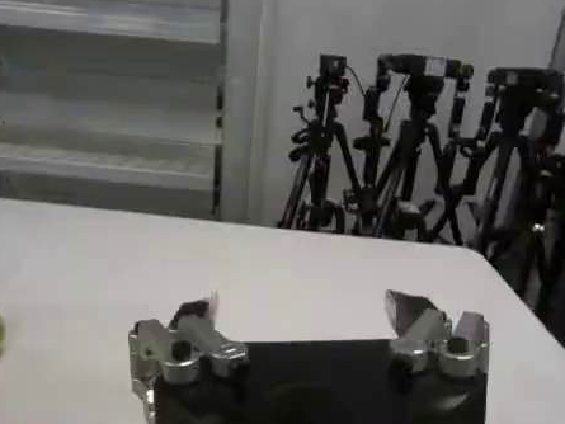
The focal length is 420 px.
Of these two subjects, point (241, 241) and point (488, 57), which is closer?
point (241, 241)

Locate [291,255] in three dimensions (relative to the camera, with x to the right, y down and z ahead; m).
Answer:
(0.012, 0.057, 0.554)

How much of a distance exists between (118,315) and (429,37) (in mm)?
1459

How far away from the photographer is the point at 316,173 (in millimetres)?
1071

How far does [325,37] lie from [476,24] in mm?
532

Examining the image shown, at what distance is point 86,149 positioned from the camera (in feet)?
4.142

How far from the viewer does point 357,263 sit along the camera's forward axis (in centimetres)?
54.9

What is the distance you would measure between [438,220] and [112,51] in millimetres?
1186

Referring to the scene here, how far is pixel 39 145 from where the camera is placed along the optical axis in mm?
1260

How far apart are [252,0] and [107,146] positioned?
0.663m

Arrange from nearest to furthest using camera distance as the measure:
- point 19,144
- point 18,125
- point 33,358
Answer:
point 33,358 < point 19,144 < point 18,125

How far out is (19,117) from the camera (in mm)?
1467

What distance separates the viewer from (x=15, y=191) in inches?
59.60

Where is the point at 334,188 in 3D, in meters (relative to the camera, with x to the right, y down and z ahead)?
(0.190, -0.085, 1.519)

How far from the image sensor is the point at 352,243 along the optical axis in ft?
2.010

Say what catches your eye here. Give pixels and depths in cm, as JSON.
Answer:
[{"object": "worktop", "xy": [139, 272], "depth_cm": 48.4}]

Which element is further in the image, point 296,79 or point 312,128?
point 296,79

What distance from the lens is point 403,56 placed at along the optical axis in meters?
1.099
